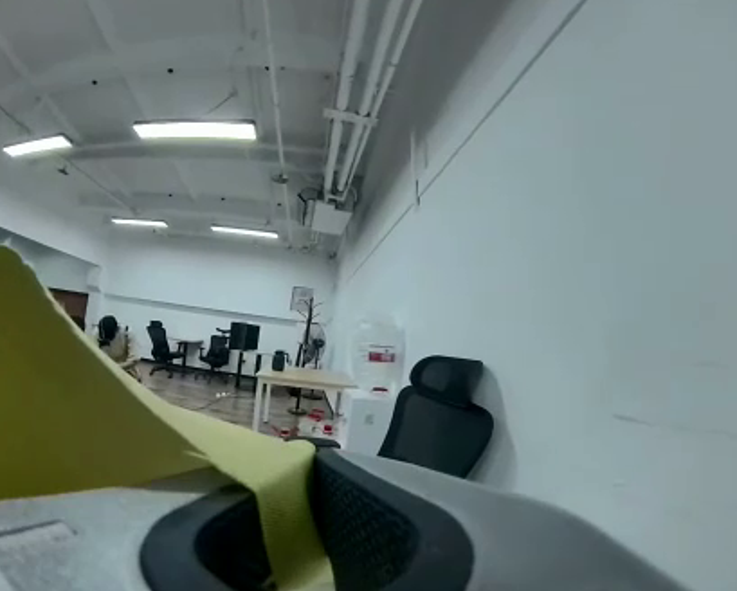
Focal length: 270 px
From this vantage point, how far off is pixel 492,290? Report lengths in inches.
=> 38.1 in
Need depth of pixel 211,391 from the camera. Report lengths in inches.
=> 148.7 in
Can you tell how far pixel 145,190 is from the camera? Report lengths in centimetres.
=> 377.1 cm
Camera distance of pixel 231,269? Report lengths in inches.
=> 188.4 in
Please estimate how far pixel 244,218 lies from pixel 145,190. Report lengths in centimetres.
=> 200.5 cm
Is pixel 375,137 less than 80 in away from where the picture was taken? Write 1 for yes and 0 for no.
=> 0
